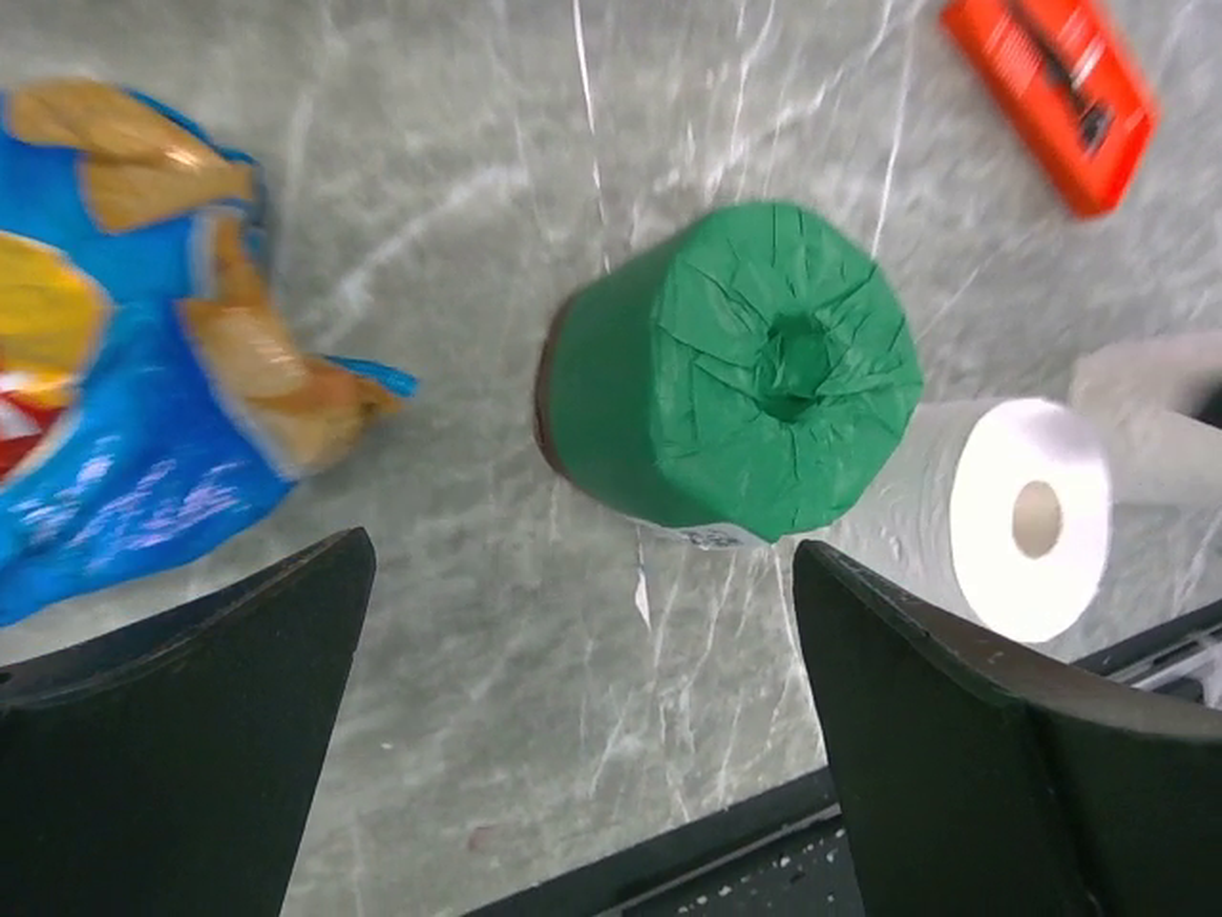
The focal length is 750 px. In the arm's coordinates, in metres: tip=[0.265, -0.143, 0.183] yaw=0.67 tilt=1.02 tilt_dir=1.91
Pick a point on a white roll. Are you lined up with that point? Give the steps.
White roll: pixel (1032, 518)
Spot straight below the gripper: (394, 526)
Error right in the picture: about 0.254 m
Error up in the picture: about 0.007 m
Picture right, in the arm's axes = (cos(yaw), sin(yaw)) = (cos(0.67), sin(0.67)) = (0.784, 0.621)
Picture up, in the arm's axes = (-sin(yaw), cos(yaw)) = (-0.621, 0.784)
Move = error right * picture right + error up * picture up = 0.254 * (0.784, 0.621) + 0.007 * (-0.621, 0.784) = (0.195, 0.163) m
Target = tip + move = (0.265, -0.143) + (0.195, 0.163) = (0.460, 0.020) m
Length of the move = sqrt(0.195^2 + 0.163^2) = 0.254 m
Lined up (within 0.02 m)? 0.254 >= 0.02, so no
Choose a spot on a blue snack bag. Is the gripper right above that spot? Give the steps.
Blue snack bag: pixel (134, 383)
Spot straight below the gripper: (394, 526)
Error right in the picture: about -0.084 m
Error up in the picture: about 0.037 m
Picture right, in the arm's axes = (cos(yaw), sin(yaw)) = (cos(0.67), sin(0.67)) = (0.784, 0.621)
Picture up, in the arm's axes = (-sin(yaw), cos(yaw)) = (-0.621, 0.784)
Move = error right * picture right + error up * picture up = -0.084 * (0.784, 0.621) + 0.037 * (-0.621, 0.784) = (-0.089, -0.023) m
Target = tip + move = (0.265, -0.143) + (-0.089, -0.023) = (0.176, -0.166) m
Length of the move = sqrt((-0.089)^2 + (-0.023)^2) = 0.092 m
Lined up (within 0.02 m)? 0.092 >= 0.02, so no
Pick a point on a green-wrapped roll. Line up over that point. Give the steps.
Green-wrapped roll: pixel (764, 373)
Spot straight below the gripper: (394, 526)
Error right in the picture: about 0.098 m
Error up in the picture: about 0.055 m
Picture right, in the arm's axes = (cos(yaw), sin(yaw)) = (cos(0.67), sin(0.67)) = (0.784, 0.621)
Picture up, in the arm's axes = (-sin(yaw), cos(yaw)) = (-0.621, 0.784)
Move = error right * picture right + error up * picture up = 0.098 * (0.784, 0.621) + 0.055 * (-0.621, 0.784) = (0.043, 0.104) m
Target = tip + move = (0.265, -0.143) + (0.043, 0.104) = (0.308, -0.039) m
Length of the move = sqrt(0.043^2 + 0.104^2) = 0.113 m
Already lined up (within 0.02 m)? 0.113 >= 0.02, so no
